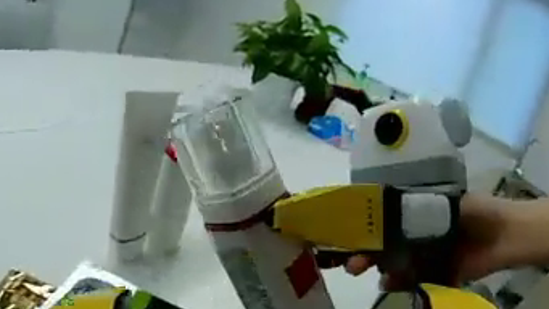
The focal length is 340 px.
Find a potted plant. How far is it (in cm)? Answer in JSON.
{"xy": [295, 49], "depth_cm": 103.0}
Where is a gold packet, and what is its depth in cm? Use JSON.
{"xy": [20, 295], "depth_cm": 23.0}
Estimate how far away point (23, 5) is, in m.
0.93
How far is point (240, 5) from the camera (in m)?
2.69
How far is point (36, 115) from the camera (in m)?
0.54
